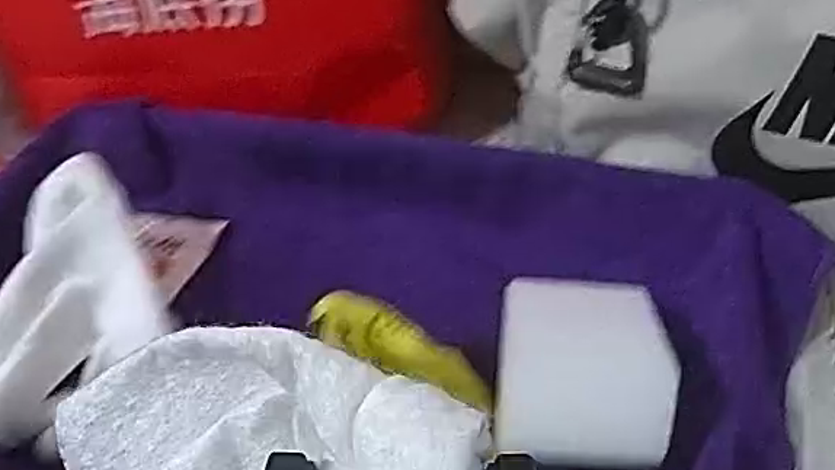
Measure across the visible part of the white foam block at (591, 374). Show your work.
Real size ≈ 5.1 cm
Opposite edges: (498, 368), (678, 380)
Apparent size = √((678 − 498)² + (380 − 368)²) = 180 px
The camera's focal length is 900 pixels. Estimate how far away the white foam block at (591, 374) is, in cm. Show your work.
Depth = focal length × real size / apparent size = 900 × 5.1 / 180 = 25.5 cm
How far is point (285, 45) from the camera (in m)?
0.40
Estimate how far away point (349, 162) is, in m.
0.39
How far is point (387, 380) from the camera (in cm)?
13.8
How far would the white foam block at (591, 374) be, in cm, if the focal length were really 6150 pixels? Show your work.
Depth = focal length × real size / apparent size = 6150 × 5.1 / 180 = 174.2 cm
